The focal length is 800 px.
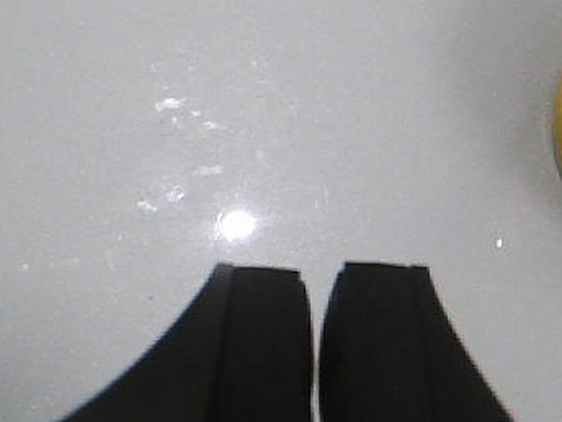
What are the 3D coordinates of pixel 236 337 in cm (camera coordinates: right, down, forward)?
(-0.5, 1.5, 9.6)

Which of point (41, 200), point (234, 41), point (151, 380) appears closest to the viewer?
point (151, 380)

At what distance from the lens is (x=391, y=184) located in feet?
1.279

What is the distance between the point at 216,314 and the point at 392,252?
0.278 m

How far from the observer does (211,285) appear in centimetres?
10.7

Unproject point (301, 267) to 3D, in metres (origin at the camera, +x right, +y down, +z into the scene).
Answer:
(0.009, 0.025, 0.364)

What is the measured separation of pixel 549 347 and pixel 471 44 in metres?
0.178

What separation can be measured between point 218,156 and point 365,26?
4.77 inches

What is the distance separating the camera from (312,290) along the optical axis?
35.8 centimetres

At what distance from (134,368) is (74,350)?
0.881 ft

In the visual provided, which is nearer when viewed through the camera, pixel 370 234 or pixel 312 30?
pixel 370 234

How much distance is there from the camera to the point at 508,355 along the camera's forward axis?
0.345 m

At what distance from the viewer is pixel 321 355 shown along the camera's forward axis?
0.112m

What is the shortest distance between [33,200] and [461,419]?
12.88 inches

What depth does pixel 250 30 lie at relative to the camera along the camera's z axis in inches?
17.37

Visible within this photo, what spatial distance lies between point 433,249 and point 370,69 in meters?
0.113

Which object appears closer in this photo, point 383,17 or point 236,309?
point 236,309

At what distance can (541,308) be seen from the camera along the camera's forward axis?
1.169 ft

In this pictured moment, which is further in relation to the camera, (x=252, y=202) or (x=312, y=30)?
(x=312, y=30)

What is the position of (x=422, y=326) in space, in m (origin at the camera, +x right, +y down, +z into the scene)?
(0.017, 0.014, 0.098)

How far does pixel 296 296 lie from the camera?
0.106m

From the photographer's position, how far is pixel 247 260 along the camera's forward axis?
366 mm

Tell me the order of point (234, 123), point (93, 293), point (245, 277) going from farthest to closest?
point (234, 123) > point (93, 293) > point (245, 277)
